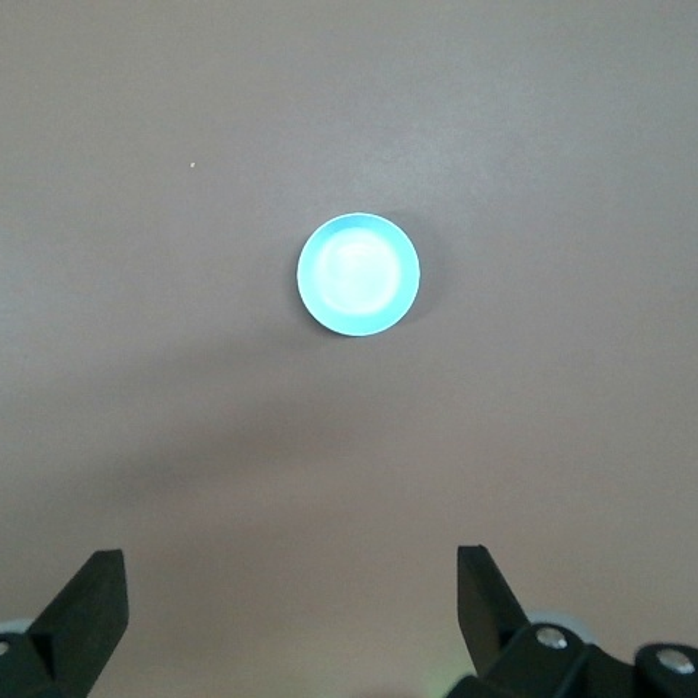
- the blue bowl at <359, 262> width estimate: 13 cm.
